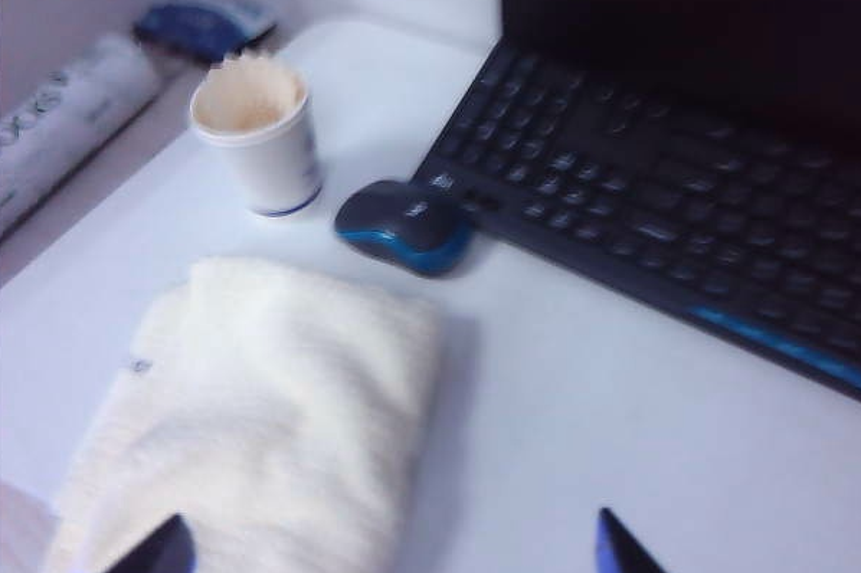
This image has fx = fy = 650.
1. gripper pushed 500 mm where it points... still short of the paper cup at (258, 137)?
nope
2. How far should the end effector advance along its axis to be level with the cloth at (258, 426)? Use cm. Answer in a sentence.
The approach-axis offset between the TCP and the cloth at (258, 426) is 17.3 cm.
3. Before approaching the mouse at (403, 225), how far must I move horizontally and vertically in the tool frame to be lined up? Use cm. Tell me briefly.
Move the gripper 3.3 cm left and 11.1 cm down.
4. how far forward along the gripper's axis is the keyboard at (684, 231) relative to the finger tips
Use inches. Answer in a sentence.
In the gripper's forward direction, the gap from the tips to the keyboard at (684, 231) measures 11.4 in.
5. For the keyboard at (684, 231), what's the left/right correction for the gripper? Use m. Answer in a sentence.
Laterally, the keyboard at (684, 231) lies away from the gripper tips by 0.139 m right.
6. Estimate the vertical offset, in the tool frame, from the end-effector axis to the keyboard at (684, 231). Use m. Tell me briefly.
It's 0.109 m down.
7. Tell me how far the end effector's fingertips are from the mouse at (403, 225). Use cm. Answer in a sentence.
The Euclidean distance from the gripper fingertips to the mouse at (403, 225) is 32.0 cm.
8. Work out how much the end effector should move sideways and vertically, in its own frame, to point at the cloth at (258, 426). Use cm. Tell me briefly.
Move the gripper 9.5 cm left and 15.9 cm down.
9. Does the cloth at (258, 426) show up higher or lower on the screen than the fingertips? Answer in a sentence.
In the picture, the cloth at (258, 426) appears higher than the fingertips.
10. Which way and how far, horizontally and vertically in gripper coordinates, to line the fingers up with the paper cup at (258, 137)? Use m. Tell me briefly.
Shift 0.118 m left and 0.059 m down.
